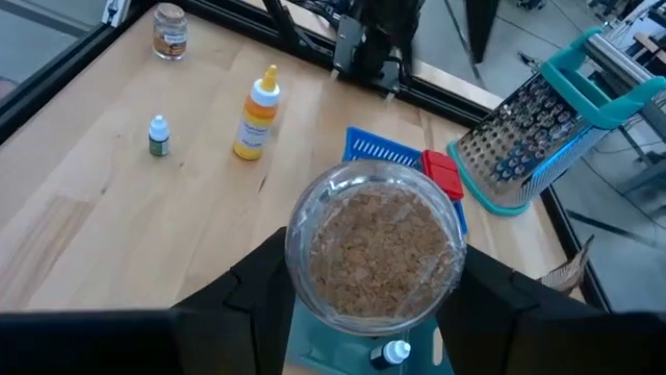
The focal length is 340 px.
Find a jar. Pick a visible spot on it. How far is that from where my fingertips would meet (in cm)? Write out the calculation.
Where the fingertips would meet: pixel (364, 243), depth ~ 10.9 cm
Jar: pixel (170, 27), depth ~ 42.2 cm
Ahead = object depth - fingertip depth = 42.2 - 10.9 = 31.3 cm
Right of the fingertips ~ -21.4 cm
Down from the fingertips ~ -21.6 cm
Distance = sqrt(ahead**2 + right**2 + down**2) = sqrt(31.3**2 + (-21.4)**2 + (-21.6)**2) = 43.6 cm
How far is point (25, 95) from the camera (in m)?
0.338
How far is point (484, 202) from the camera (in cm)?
52.0
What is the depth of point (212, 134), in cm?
40.4
